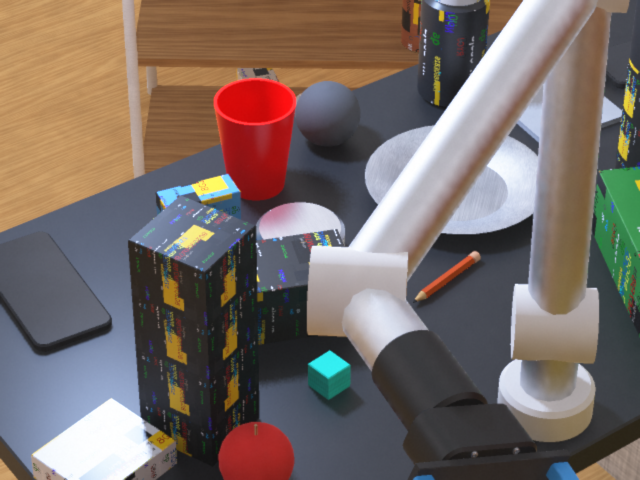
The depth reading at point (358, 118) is 1.9 metres.
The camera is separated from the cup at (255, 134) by 1.8 metres.
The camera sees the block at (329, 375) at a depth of 1.6 metres.
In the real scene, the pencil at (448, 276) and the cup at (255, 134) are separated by 0.2 metres, point to point.
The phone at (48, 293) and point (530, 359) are 0.5 metres apart.
